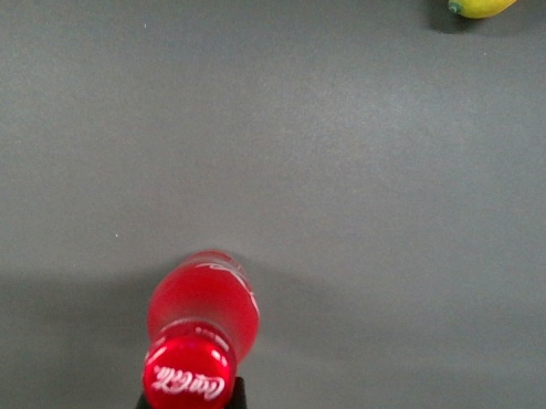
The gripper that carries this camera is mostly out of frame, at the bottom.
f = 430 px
- side-to-side offset of the bottle from fingertips
Answer in a sentence.
- Lining my fingers up with the bottle takes a sideways move of 0.4 cm to the right.
